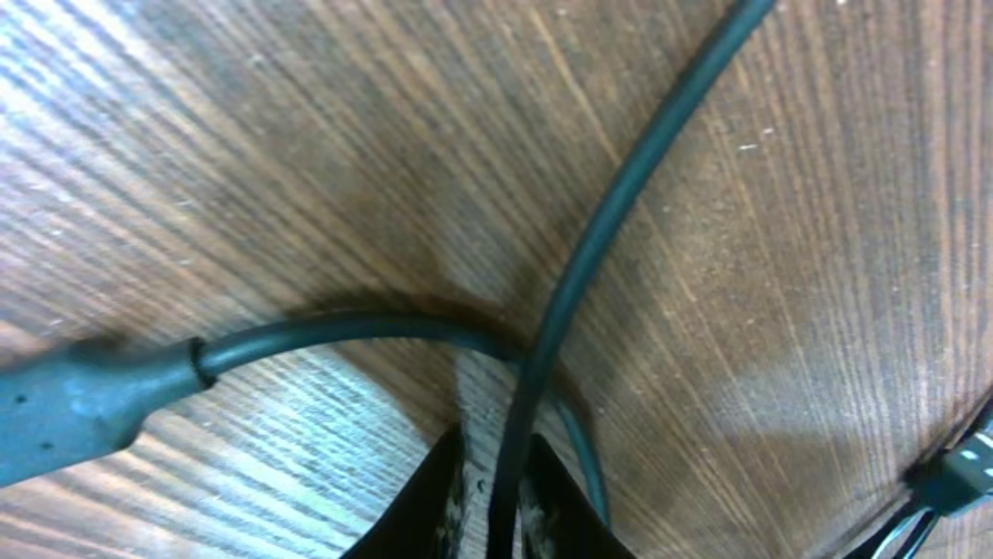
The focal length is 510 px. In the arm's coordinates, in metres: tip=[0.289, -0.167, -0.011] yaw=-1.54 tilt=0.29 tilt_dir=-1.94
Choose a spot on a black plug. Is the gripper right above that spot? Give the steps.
Black plug: pixel (81, 395)
Where the gripper would land: (492, 459)
Gap right in the picture ≈ -0.056 m
Gap up in the picture ≈ 0.031 m
Picture right, in the arm's axes = (cos(yaw), sin(yaw)) = (cos(-1.54), sin(-1.54)) = (0.031, -1.000)
Picture up, in the arm's axes = (-sin(yaw), cos(yaw)) = (1.000, 0.031)
Move = gap right × picture right + gap up × picture up = -0.056 × (0.031, -1.000) + 0.031 × (1.000, 0.031) = (0.029, 0.057) m
Target = tip + move = (0.289, -0.167) + (0.029, 0.057) = (0.318, -0.110) m
Distance to move = √(0.029² + 0.057²) = 0.064 m
Lined up (within 0.02 m)? 0.064 ≥ 0.02, so no
